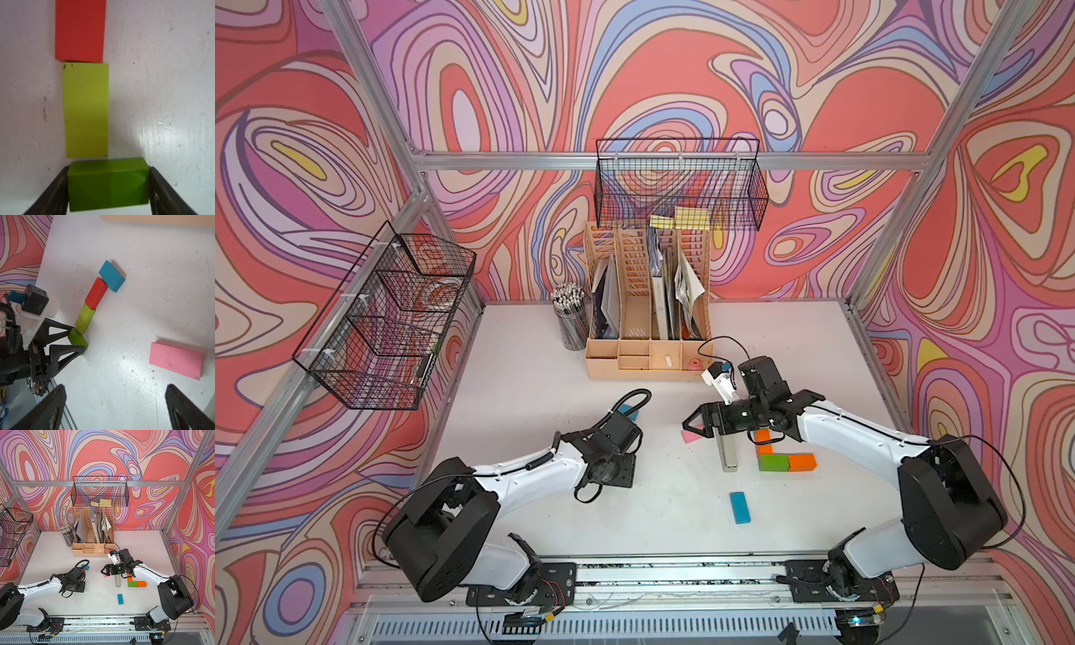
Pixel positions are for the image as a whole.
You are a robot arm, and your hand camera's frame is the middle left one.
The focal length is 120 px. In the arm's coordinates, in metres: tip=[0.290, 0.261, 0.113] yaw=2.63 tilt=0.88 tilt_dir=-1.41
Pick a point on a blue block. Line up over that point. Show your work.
Blue block: at (111, 276)
Where the gripper would land: (160, 371)
Error right in the image ≈ -0.079 m
Error up in the image ≈ 0.157 m
Image right, in the arm's axes = (cos(yaw), sin(yaw)) = (cos(2.63), sin(2.63)) = (-0.872, 0.490)
Image up, in the arm's axes = (-sin(yaw), cos(yaw)) = (-0.490, -0.872)
Move = error right * image right + error up * image up = -0.079 * (-0.872, 0.490) + 0.157 * (-0.490, -0.872) = (-0.008, -0.176) m
Target = tip + move = (0.290, 0.261) + (-0.008, -0.176) = (0.282, 0.085) m
Distance to move = sqrt((-0.008)^2 + (-0.176)^2) = 0.176 m
Lined up to begin with (within 0.02 m)? 0.176 >= 0.02, so no
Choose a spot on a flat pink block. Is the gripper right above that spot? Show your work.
Flat pink block: at (176, 363)
Where the gripper would land: (160, 371)
Error right in the image ≈ 0.025 m
Error up in the image ≈ 0.014 m
Image right, in the arm's axes = (cos(yaw), sin(yaw)) = (cos(2.63), sin(2.63)) = (-0.872, 0.490)
Image up, in the arm's axes = (-sin(yaw), cos(yaw)) = (-0.490, -0.872)
Move = error right * image right + error up * image up = 0.025 * (-0.872, 0.490) + 0.014 * (-0.490, -0.872) = (-0.029, 0.000) m
Target = tip + move = (0.290, 0.261) + (-0.029, 0.000) = (0.261, 0.261) m
Distance to move = sqrt((-0.029)^2 + 0.000^2) = 0.029 m
Lined up (within 0.02 m)? 0.029 >= 0.02, so no
